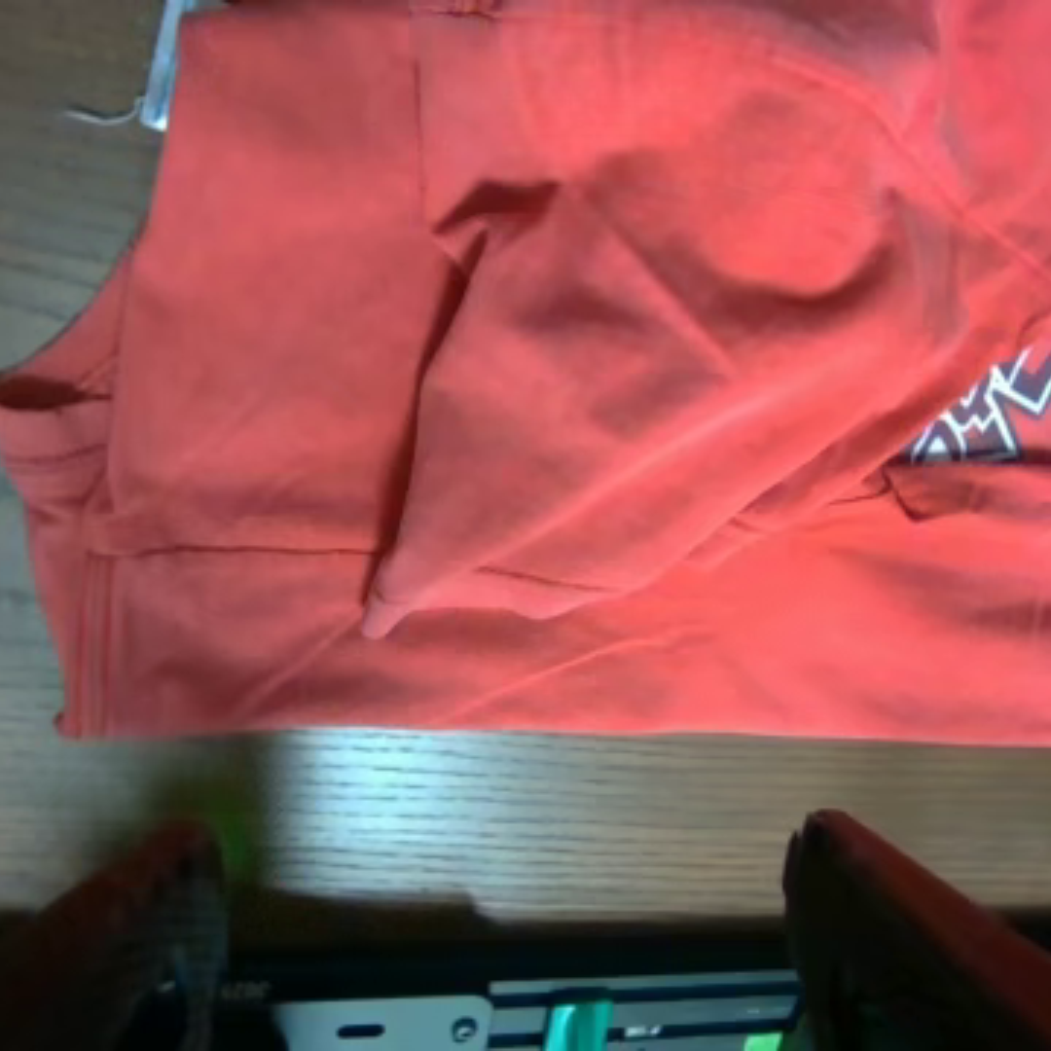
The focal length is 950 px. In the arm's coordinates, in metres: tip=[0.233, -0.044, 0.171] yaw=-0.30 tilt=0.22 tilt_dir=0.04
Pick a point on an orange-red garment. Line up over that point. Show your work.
Orange-red garment: at (757, 366)
Where the gripper would land: (366, 409)
Error right in the image ~ 0.109 m
Error up in the image ~ 0.011 m
Image right, in the arm's axes = (cos(yaw), sin(yaw)) = (cos(-0.30), sin(-0.30)) = (0.955, -0.296)
Image up, in the arm's axes = (-sin(yaw), cos(yaw)) = (0.296, 0.955)
Move = error right * image right + error up * image up = 0.109 * (0.955, -0.296) + 0.011 * (0.296, 0.955) = (0.107, -0.022) m
Goal = tip + move = (0.233, -0.044) + (0.107, -0.022) = (0.340, -0.066) m
Length of the move = sqrt(0.107**2 + (-0.022)**2) = 0.109 m
Lined up before moving (within 0.02 m)? 0.109 >= 0.02, so no
